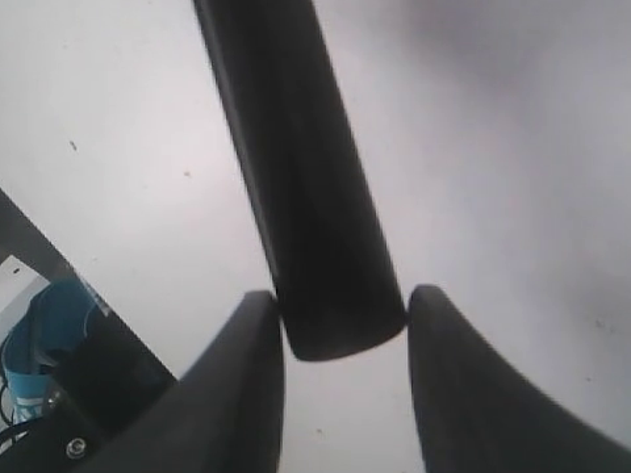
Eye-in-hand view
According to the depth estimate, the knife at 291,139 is 4.1 in from the camera.
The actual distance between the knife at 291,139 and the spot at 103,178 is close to 5.6 in.
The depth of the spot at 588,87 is 4.2 in.
